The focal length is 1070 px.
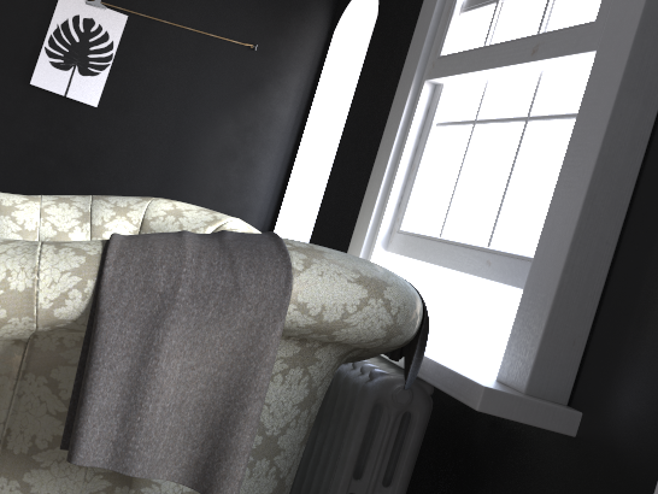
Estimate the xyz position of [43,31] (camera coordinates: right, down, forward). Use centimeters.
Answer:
(-165, -125, 616)

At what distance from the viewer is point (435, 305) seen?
15.2 ft

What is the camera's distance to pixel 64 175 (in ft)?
20.6

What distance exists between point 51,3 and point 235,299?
4.47 meters

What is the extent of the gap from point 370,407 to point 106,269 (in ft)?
4.52

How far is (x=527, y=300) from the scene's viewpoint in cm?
300

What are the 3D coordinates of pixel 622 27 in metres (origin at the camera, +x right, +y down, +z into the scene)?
(0.80, -0.60, 2.94)

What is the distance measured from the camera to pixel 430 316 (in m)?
4.65

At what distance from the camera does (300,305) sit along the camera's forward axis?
2.27 m

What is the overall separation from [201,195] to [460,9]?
2.62m

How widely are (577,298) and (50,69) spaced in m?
4.17

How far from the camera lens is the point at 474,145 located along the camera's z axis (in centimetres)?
395

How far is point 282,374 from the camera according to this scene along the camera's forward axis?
2.50 m

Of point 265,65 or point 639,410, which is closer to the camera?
point 639,410

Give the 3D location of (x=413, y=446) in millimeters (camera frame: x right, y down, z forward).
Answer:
(264, 622, 3336)

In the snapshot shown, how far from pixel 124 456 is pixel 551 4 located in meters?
2.18

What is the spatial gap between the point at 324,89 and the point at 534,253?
12.0ft

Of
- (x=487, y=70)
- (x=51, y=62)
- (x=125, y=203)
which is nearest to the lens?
(x=487, y=70)

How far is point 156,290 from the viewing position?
2132mm

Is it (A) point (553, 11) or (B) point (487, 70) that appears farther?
(B) point (487, 70)

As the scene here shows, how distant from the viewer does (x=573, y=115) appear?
3.28 m

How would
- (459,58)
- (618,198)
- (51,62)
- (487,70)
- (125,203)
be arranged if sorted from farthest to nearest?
(51,62)
(125,203)
(459,58)
(487,70)
(618,198)

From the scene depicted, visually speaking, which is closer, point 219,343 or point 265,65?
point 219,343
